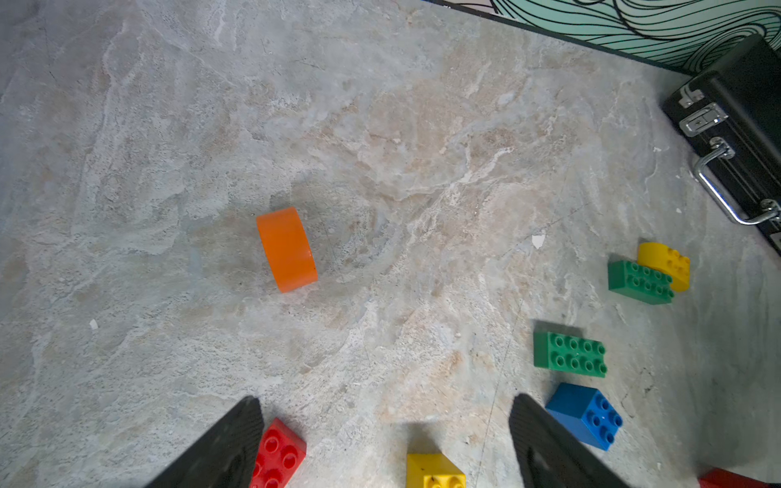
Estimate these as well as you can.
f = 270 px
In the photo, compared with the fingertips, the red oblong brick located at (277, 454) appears lower.
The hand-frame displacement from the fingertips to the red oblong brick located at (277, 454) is 7.4 centimetres to the left, 11.3 centimetres down and 4.5 centimetres forward.
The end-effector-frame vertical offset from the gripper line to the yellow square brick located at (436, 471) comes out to 13.4 centimetres down.
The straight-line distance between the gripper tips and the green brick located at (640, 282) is 33.7 centimetres.
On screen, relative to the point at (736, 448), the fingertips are higher.
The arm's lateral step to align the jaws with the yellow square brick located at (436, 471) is 3.6 centimetres to the right.
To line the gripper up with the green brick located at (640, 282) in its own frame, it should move 27.3 centimetres to the right and 7.4 centimetres down.
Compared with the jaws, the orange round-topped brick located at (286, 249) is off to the left.
